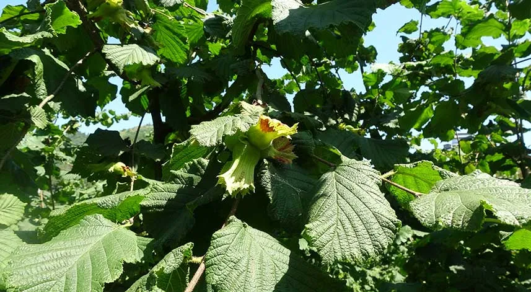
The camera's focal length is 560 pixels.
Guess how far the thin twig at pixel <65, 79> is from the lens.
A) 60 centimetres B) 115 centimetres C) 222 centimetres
A

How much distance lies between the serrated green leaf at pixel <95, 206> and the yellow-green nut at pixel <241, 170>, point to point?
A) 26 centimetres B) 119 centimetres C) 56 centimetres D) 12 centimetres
D

